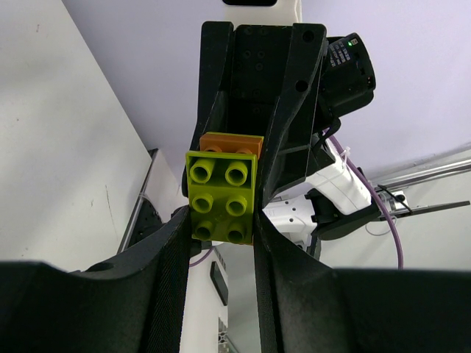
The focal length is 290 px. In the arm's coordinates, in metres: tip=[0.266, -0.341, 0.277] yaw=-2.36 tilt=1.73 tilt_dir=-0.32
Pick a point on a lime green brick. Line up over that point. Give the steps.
Lime green brick: pixel (221, 178)
Going straight down, the gripper lands at: (222, 212)
Error right in the image ≈ -0.021 m
Error up in the image ≈ -0.009 m (measured parallel to the ground, though from here the point appears above the landing spot)
Image right, in the arm's axes = (cos(yaw), sin(yaw)) = (cos(-2.36), sin(-2.36)) = (-0.710, -0.704)
Image up, in the arm's axes = (-sin(yaw), cos(yaw)) = (0.704, -0.710)
Move = error right × image right + error up × image up = -0.021 × (-0.710, -0.704) + (-0.009) × (0.704, -0.710) = (0.009, 0.021) m
Goal = tip + move = (0.266, -0.341) + (0.009, 0.021) = (0.275, -0.320) m
Distance to move = √(0.009² + 0.021²) = 0.023 m
Lined up before the move (within 0.02 m)? 0.023 ≥ 0.02, so no
